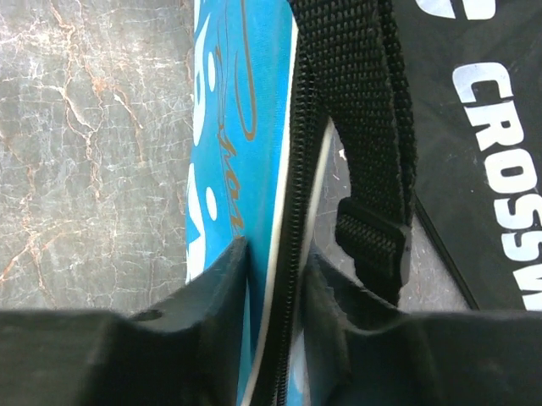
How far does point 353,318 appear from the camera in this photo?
71mm

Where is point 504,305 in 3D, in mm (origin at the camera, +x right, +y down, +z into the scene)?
(247, 109, 380)

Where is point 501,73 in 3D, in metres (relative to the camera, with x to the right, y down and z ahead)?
(0.207, -0.116, 0.322)

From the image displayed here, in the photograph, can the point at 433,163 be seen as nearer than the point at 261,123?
No

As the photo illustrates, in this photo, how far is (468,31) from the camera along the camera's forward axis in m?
0.316

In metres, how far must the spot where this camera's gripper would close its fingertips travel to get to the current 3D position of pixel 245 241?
0.017

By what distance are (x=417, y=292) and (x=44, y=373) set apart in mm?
393

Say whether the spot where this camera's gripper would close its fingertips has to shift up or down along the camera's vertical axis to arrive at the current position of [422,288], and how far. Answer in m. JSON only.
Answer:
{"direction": "down", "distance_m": 0.072}

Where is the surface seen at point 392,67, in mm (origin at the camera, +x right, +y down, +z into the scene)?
(28, -31, 84)

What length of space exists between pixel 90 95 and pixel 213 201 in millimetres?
174

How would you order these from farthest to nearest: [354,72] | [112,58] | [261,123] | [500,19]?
[500,19] → [112,58] → [261,123] → [354,72]

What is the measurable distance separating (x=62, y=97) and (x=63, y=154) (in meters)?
0.044

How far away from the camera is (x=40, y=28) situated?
0.279 metres

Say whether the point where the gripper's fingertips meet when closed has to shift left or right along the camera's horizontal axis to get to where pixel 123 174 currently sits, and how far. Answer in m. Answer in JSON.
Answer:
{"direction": "left", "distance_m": 0.122}

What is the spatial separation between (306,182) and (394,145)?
1.06 inches

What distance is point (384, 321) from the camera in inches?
2.72

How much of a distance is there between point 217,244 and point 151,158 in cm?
14.9

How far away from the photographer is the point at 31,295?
29.6 cm

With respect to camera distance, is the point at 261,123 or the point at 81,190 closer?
the point at 261,123

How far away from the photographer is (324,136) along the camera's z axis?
10.2cm

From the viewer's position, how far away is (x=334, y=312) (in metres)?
0.075

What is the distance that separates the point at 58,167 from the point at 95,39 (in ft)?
0.344

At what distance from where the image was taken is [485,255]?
0.368 metres

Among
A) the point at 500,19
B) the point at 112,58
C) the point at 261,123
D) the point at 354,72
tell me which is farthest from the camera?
the point at 500,19

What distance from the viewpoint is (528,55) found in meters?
0.322

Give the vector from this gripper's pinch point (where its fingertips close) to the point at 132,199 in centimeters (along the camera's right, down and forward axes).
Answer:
(-11.6, -2.0, 15.6)

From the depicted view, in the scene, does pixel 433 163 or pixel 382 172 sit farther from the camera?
pixel 433 163
